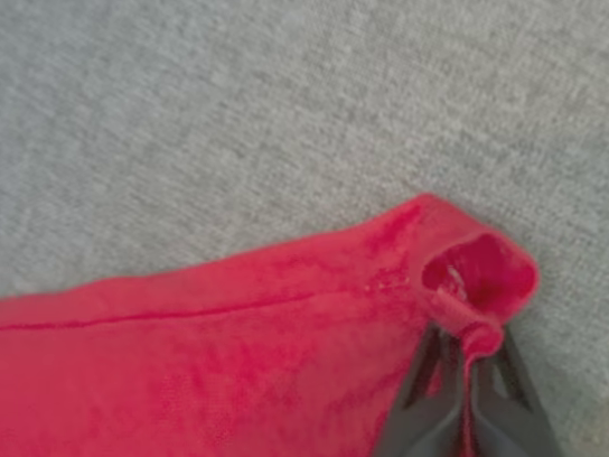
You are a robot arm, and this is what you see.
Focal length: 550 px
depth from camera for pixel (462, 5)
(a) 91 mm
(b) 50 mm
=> a
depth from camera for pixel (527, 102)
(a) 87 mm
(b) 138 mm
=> a
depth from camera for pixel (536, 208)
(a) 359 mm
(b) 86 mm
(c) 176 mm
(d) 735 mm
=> b
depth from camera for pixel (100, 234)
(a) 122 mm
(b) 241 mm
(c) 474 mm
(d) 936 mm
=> a
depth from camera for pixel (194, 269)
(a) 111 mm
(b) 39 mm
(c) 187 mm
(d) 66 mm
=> a
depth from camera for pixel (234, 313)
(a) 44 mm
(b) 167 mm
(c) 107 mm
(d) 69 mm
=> c
